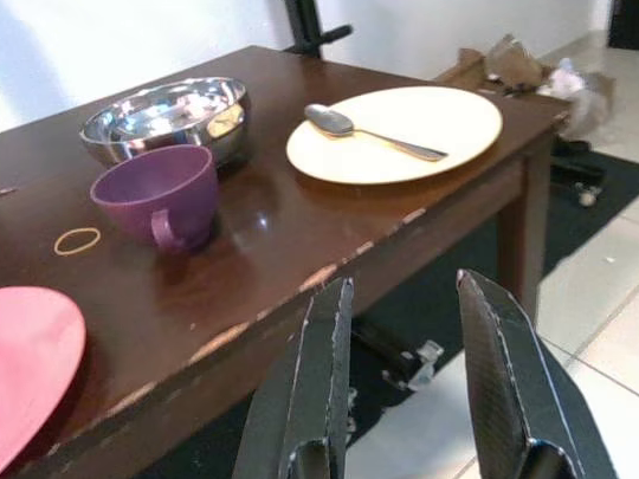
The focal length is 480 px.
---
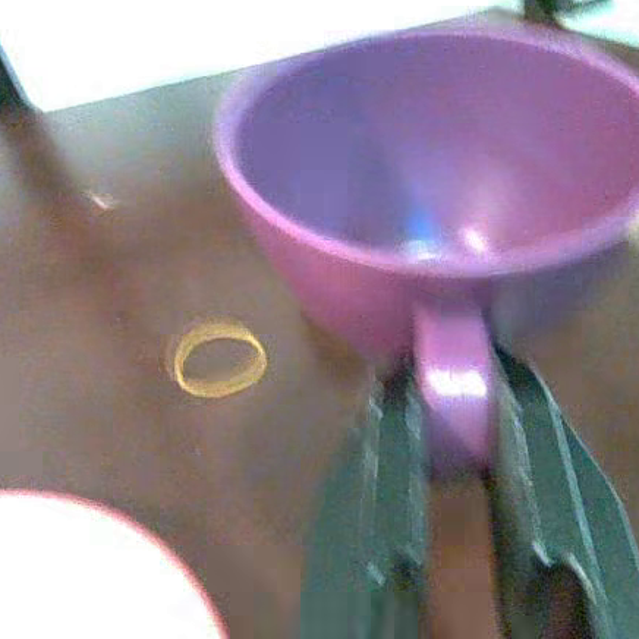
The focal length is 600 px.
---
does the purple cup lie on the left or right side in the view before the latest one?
left
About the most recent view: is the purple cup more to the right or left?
right
